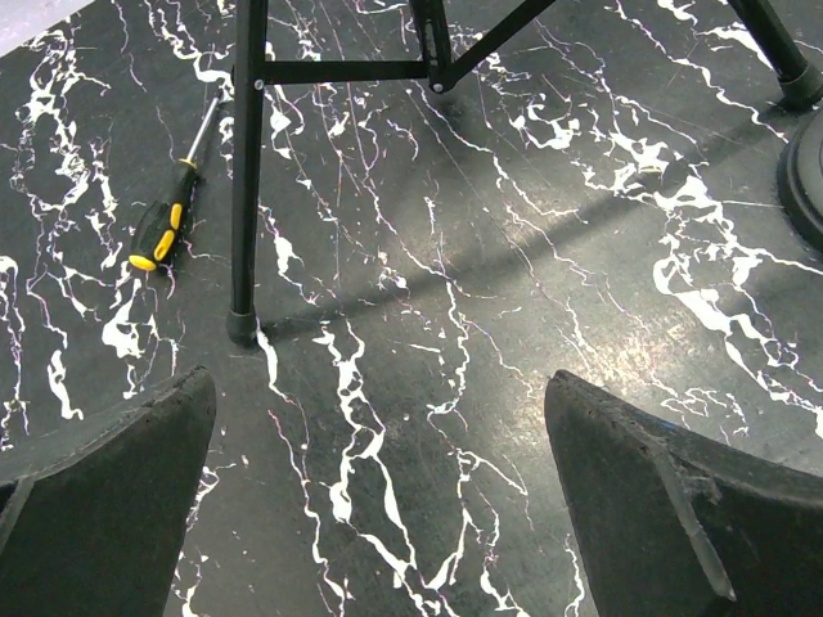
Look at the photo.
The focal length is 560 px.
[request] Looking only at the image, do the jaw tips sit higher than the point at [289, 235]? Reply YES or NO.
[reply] NO.
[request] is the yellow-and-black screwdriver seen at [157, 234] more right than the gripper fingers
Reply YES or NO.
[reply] NO.
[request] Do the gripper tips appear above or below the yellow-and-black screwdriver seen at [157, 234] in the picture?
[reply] Below.
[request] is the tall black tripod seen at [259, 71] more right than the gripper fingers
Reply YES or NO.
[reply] NO.
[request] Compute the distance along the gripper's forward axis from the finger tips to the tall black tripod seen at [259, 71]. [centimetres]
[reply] About 15.5 cm.
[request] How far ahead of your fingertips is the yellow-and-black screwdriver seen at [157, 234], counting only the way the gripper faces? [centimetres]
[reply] About 19.8 cm.
